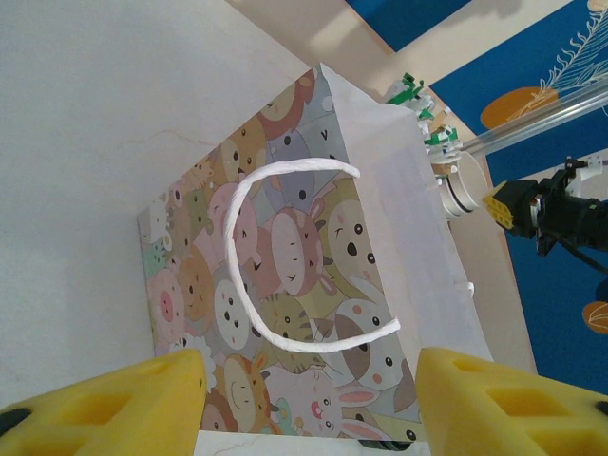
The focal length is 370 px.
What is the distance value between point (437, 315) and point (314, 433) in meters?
0.112

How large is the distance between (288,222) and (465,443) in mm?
176

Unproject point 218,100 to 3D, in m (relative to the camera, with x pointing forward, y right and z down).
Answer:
(0.519, -0.119, -0.177)

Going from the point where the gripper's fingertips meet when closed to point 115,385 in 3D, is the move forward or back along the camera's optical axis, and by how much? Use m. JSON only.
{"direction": "back", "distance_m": 0.022}

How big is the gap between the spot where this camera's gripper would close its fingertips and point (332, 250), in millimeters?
120

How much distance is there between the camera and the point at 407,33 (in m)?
0.680

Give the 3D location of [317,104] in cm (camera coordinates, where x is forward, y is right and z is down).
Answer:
(21.5, 0.8, -7.1)

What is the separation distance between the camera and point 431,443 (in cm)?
8.4

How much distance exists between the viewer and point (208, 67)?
524 millimetres

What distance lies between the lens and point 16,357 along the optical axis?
28.4cm

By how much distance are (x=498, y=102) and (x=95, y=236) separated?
860 millimetres

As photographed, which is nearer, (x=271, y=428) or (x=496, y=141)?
(x=271, y=428)

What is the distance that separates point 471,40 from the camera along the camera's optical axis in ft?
2.273

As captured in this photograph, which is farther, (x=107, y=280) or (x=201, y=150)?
(x=201, y=150)

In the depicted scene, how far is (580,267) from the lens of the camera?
75.2cm

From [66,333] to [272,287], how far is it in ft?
0.648

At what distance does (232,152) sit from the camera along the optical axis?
0.272m

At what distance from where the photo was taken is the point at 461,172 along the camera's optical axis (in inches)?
21.05

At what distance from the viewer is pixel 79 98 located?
0.378m

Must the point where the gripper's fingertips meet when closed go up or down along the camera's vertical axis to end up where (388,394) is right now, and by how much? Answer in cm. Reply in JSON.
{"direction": "down", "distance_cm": 5.2}

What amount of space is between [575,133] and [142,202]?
0.913 metres

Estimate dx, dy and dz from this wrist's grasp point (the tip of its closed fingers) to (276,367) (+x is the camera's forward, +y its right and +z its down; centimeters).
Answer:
(15.3, -2.0, 5.7)

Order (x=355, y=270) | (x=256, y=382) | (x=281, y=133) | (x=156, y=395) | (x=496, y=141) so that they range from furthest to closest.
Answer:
(x=496, y=141) → (x=256, y=382) → (x=281, y=133) → (x=355, y=270) → (x=156, y=395)

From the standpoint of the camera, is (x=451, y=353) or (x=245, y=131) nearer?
(x=451, y=353)

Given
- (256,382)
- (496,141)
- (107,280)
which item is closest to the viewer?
(256,382)

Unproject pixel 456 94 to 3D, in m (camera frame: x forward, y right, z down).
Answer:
(0.824, 0.337, -0.295)

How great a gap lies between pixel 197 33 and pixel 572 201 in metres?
0.541
